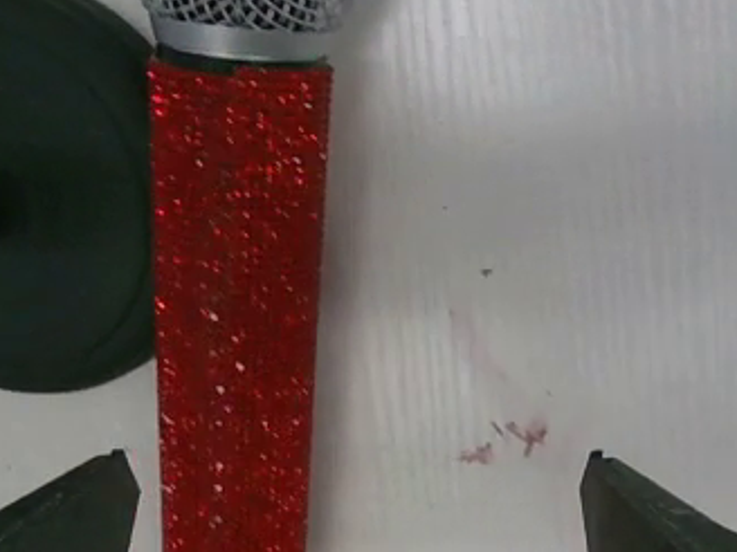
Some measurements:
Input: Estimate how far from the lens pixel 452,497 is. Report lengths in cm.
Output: About 24.1 cm from the camera.
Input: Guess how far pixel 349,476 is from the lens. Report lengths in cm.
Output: It's about 24.7 cm away.
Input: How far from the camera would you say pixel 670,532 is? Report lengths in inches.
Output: 4.1 in.
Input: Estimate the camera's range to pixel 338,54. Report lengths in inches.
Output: It's about 8.5 in away.
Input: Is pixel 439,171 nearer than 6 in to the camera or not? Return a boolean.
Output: false
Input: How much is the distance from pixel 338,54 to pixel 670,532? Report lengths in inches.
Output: Around 5.8 in, point to point.
